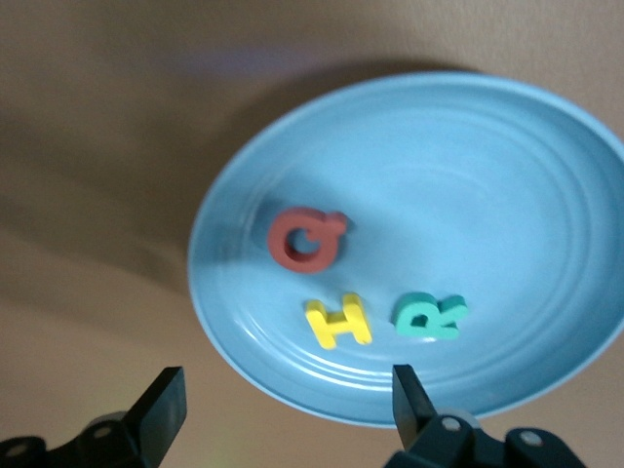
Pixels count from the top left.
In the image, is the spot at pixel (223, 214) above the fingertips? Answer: yes
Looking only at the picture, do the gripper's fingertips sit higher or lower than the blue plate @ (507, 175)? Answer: lower
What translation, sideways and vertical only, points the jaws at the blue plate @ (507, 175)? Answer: right: 3.5 in, up: 3.3 in
